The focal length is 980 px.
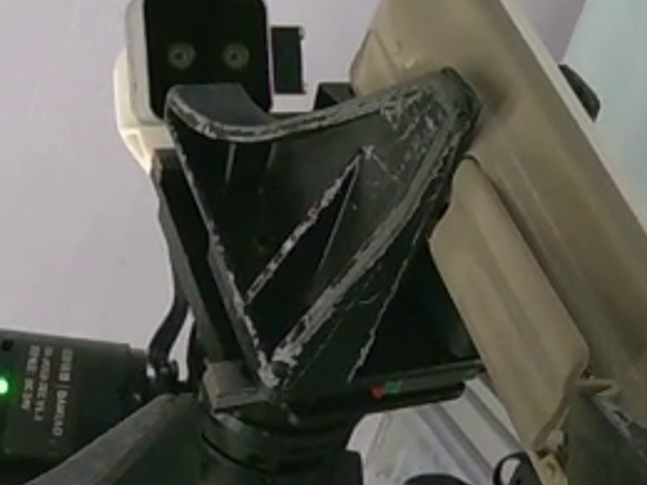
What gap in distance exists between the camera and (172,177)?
0.282 metres

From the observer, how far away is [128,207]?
712 millimetres

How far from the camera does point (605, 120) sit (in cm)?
63.3

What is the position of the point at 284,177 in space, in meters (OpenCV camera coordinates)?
(-0.009, -0.016, 0.242)

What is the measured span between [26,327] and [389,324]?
1.808ft

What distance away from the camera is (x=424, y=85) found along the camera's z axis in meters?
0.188

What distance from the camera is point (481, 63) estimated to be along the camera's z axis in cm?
19.1

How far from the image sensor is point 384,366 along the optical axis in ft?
0.746

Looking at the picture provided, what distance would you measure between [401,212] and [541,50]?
4.2cm

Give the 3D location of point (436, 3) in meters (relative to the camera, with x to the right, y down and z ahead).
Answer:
(0.023, -0.048, 0.199)

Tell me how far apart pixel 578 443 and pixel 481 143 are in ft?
0.236

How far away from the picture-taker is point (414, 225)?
0.190 metres

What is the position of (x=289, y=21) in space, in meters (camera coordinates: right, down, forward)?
(-0.023, -0.154, 0.698)

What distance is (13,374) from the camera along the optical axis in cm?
29.0

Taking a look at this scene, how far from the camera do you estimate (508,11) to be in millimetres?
194
